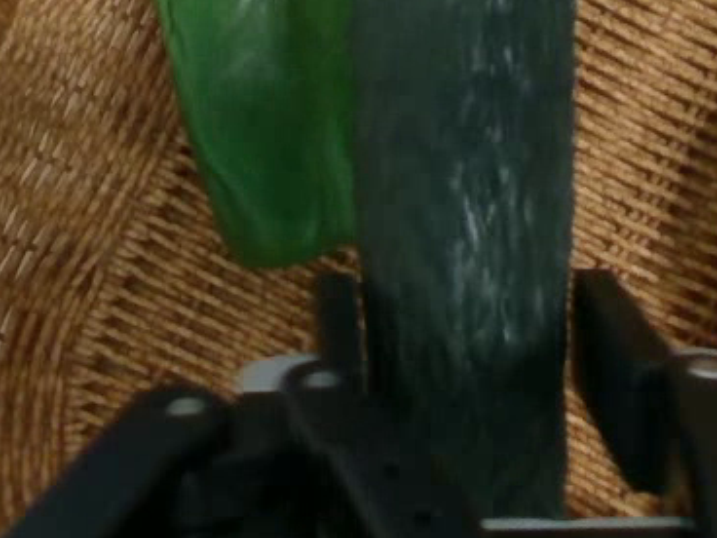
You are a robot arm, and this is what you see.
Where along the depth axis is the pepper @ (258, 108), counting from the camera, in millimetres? 278 millimetres
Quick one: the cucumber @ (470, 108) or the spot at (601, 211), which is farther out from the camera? The spot at (601, 211)
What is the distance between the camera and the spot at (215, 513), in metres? 0.140 metres
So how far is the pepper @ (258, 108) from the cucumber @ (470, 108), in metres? 0.122 metres
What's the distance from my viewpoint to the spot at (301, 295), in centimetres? 30.9 centimetres
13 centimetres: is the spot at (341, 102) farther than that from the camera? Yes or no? Yes
